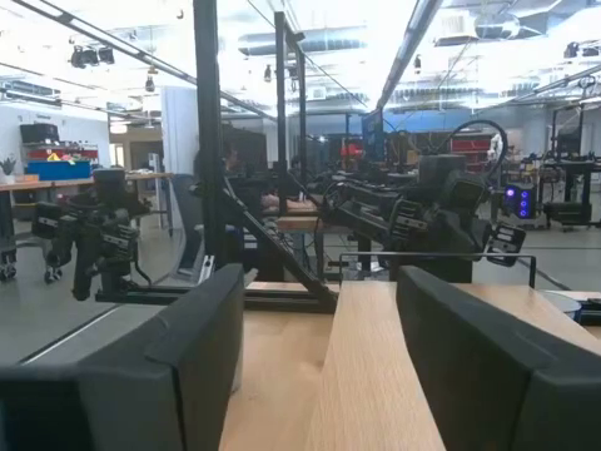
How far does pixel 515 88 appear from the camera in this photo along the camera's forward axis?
5.157m

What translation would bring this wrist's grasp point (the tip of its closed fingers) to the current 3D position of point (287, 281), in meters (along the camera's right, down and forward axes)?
(-0.035, 0.106, 0.811)

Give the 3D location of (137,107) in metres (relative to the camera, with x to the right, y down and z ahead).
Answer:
(-2.064, -1.491, 5.049)

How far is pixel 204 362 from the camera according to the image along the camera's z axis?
74 millimetres

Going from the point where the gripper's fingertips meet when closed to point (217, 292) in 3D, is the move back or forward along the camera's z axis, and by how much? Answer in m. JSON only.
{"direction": "back", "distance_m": 0.019}

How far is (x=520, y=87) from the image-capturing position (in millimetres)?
5152

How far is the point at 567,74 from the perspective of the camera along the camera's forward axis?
16.884ft

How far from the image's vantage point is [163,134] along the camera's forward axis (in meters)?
5.102

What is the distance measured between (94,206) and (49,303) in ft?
10.001

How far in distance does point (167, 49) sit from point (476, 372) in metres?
5.014

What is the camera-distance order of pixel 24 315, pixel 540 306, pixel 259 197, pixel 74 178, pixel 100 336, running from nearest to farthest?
1. pixel 540 306
2. pixel 259 197
3. pixel 100 336
4. pixel 24 315
5. pixel 74 178

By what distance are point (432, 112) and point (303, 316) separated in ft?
16.126

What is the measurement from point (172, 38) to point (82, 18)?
95.6 cm

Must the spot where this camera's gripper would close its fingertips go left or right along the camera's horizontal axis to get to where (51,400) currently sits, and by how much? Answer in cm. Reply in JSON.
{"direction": "left", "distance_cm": 2.7}

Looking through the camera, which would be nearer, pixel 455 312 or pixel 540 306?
pixel 455 312

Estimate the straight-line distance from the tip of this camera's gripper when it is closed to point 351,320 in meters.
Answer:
0.255

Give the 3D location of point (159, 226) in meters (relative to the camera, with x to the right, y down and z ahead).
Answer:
(-1.926, 0.009, 5.498)

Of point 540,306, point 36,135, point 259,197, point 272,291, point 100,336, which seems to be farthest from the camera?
point 36,135

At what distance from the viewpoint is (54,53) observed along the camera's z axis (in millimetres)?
4768

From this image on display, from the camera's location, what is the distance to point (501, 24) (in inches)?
188.68

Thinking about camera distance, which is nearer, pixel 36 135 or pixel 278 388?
pixel 278 388

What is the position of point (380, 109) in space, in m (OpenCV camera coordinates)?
(0.942, -1.383, 4.959)

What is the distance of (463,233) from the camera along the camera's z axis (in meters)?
0.557

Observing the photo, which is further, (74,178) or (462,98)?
(462,98)

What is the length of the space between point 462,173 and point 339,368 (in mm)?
437

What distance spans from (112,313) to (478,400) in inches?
135.13

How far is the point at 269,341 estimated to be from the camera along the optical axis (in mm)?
666
